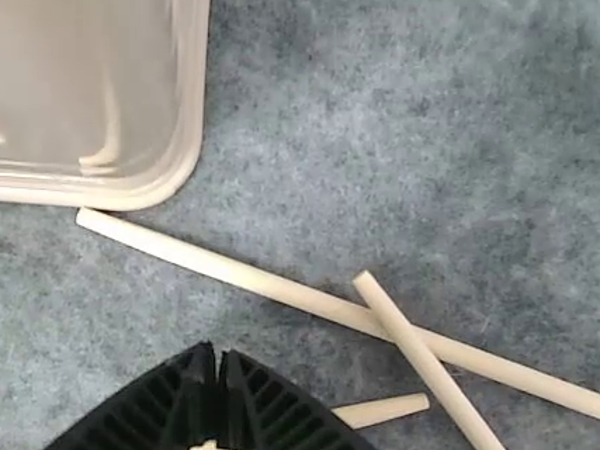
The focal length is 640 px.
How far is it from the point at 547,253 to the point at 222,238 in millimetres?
78

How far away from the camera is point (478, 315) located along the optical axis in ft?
0.507

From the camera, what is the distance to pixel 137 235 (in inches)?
5.69

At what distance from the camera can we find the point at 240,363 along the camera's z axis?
117 millimetres

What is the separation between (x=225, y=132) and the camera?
6.01 inches

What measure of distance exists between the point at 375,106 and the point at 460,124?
0.021 meters

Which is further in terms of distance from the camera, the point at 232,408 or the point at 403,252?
the point at 403,252

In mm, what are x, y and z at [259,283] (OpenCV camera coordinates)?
(-9, 14, 147)

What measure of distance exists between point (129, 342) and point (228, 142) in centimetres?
5.2

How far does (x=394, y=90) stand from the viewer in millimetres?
159

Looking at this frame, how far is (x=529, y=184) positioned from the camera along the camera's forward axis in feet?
0.525

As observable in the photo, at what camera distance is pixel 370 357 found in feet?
0.490

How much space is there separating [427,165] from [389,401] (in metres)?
0.057

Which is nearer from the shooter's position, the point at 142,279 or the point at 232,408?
the point at 232,408

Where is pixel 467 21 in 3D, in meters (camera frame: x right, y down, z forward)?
(0.041, -0.049, 0.163)

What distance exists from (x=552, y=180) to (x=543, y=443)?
62 mm

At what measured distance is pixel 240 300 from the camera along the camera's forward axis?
0.483 feet

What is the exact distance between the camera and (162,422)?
0.104 m

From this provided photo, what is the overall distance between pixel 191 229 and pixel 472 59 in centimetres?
8.0

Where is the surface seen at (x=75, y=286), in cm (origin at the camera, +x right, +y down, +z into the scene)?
(-5.2, 1.4, 14.3)
